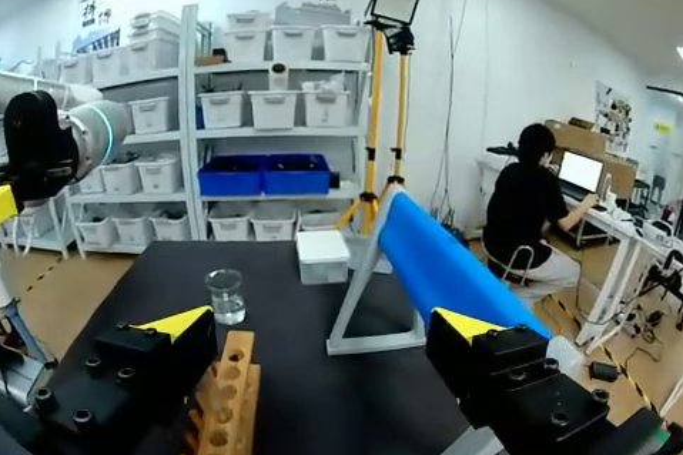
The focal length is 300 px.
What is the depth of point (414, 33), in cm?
213.7
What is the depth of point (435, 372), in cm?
38.6
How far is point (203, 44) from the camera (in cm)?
191.5
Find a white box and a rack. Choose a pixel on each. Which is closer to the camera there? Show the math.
White box: pixel (324, 251), depth: about 63.3 cm
Rack: pixel (223, 422), depth: about 23.5 cm
Compare the depths: 23.5 < 63.3
Closer to the camera: rack
